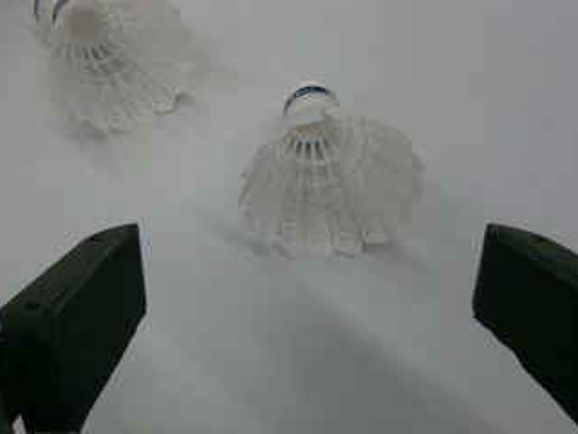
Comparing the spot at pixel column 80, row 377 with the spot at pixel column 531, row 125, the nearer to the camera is the spot at pixel column 80, row 377.
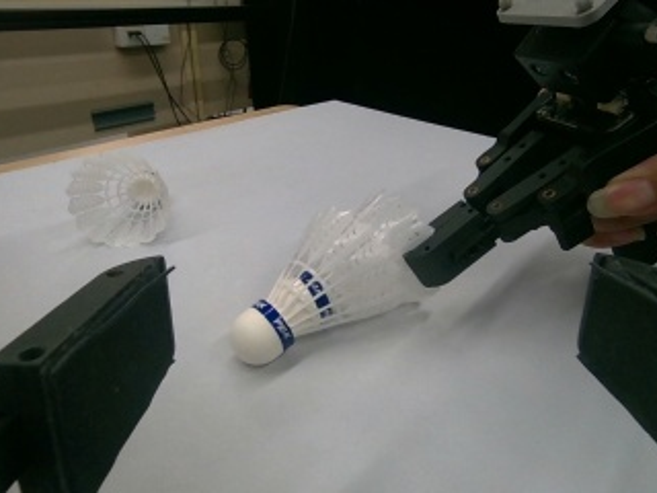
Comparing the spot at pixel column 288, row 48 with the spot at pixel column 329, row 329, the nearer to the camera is the spot at pixel column 329, row 329.
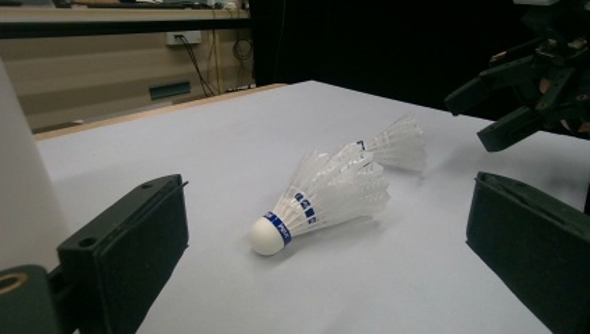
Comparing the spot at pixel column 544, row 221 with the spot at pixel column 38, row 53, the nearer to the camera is the spot at pixel column 544, row 221.
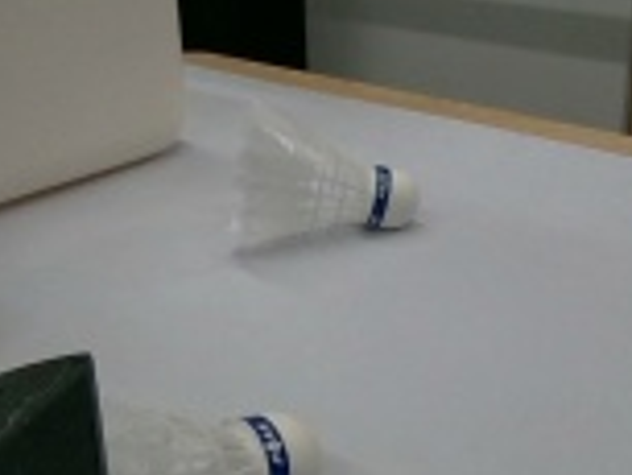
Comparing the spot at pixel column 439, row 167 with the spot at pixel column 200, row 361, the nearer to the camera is the spot at pixel column 200, row 361.
